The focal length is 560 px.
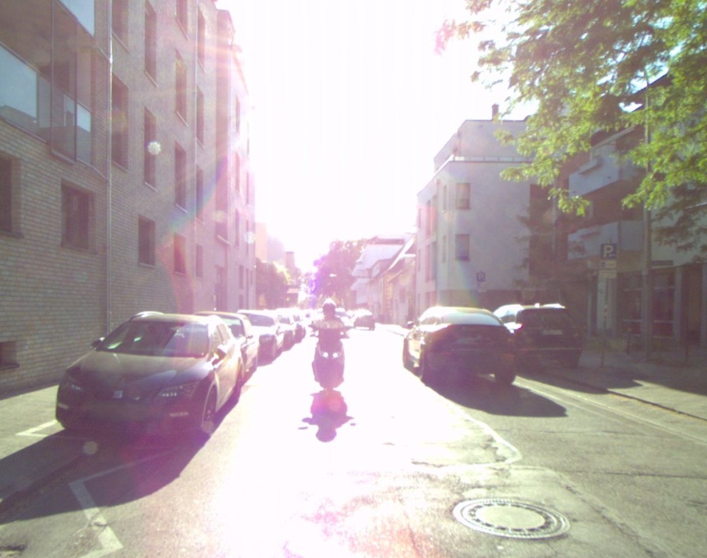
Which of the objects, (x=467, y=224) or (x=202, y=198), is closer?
(x=202, y=198)

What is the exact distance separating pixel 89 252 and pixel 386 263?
7015cm

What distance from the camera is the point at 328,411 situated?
9.49 metres

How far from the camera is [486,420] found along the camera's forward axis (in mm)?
9076

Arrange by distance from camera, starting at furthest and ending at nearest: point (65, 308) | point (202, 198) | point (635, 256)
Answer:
point (635, 256)
point (202, 198)
point (65, 308)

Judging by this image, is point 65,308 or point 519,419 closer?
point 519,419

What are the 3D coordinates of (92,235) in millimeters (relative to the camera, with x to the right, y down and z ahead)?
(-5551, -900, 11441)

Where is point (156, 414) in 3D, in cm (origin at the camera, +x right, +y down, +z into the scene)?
(-215, 146, 575)

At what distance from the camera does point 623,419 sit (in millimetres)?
9725

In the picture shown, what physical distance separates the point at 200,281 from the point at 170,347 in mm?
11892

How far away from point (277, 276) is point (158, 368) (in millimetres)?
45682

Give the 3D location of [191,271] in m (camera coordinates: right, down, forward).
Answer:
(-5.79, -0.22, 19.29)

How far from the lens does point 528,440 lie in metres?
7.68

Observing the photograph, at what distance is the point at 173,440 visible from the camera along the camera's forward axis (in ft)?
19.1

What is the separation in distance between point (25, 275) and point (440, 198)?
29.3 m

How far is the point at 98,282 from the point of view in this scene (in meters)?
11.6

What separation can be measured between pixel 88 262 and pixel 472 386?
26.2ft

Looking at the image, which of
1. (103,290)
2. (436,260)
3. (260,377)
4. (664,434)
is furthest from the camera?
(436,260)

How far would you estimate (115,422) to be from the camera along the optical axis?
563 cm

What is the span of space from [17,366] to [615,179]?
22.5 m

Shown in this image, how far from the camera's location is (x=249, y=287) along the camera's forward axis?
3353 centimetres

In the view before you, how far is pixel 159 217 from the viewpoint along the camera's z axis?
1571cm

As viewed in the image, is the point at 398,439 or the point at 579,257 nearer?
the point at 398,439
